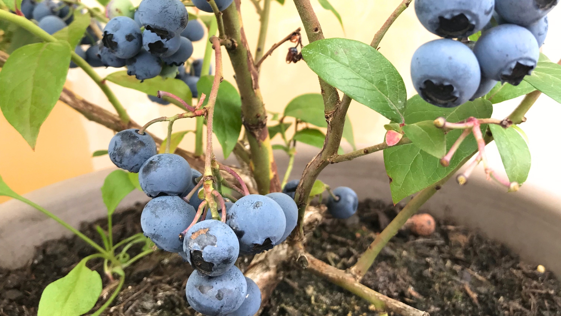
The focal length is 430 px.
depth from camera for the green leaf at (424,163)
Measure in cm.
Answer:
12.1 cm
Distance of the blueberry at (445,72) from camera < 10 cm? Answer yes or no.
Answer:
yes
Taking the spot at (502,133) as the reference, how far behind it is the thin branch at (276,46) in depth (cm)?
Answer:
5.9 cm
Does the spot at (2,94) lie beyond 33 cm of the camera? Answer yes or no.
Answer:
no
